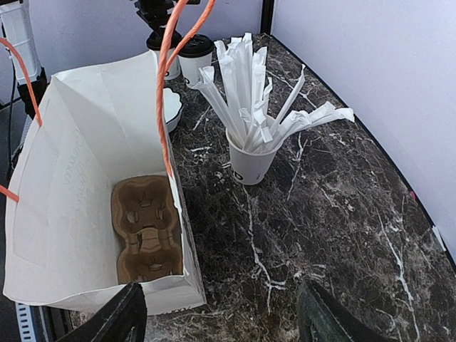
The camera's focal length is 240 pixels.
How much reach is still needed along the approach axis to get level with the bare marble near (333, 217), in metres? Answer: 0.265 m
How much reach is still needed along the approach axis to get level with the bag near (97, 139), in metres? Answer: 0.208 m
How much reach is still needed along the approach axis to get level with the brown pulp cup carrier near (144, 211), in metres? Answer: 0.264 m
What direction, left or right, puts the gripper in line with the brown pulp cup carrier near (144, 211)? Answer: Left
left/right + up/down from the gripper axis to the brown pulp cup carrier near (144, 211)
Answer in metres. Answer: 0.130 m to the left / 0.144 m down
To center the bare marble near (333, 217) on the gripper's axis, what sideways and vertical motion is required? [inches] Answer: 7.8 in to the right / 6.3 in down
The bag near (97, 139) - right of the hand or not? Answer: No
